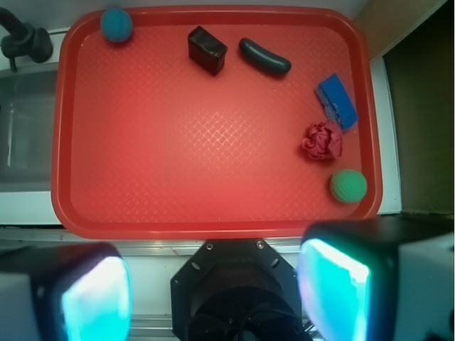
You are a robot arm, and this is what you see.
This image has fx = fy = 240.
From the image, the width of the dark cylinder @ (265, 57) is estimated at 2.4 cm.
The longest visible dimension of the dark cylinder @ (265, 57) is 7.3 cm.
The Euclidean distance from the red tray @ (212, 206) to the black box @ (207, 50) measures 19.0 cm.
